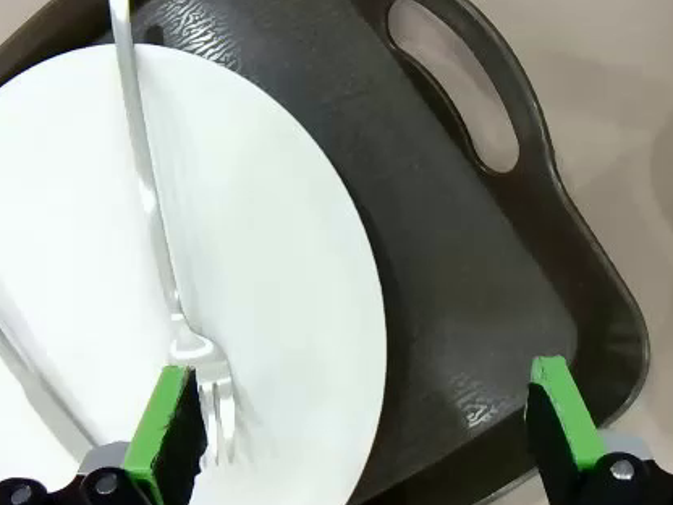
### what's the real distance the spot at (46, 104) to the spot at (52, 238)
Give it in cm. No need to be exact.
6 cm.

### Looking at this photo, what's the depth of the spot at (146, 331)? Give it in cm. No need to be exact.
24 cm.

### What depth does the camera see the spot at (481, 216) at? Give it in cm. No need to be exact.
23 cm.

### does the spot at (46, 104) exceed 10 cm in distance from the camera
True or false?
True.

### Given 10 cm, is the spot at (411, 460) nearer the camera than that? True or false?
False.

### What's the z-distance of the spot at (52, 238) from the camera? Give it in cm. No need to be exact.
25 cm.

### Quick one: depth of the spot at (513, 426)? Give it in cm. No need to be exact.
22 cm.

